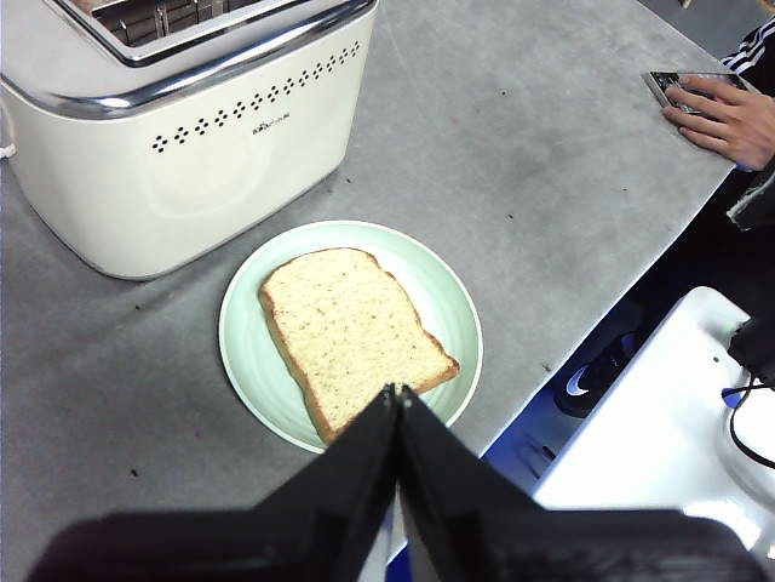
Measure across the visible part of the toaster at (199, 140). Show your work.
Actual span ≈ 24.2 cm
Edges: (10, 140), (348, 140)
Span in pixels = 348 - 10 = 338 px
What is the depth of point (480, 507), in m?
0.078
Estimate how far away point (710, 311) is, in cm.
54.0
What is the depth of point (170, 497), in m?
0.349
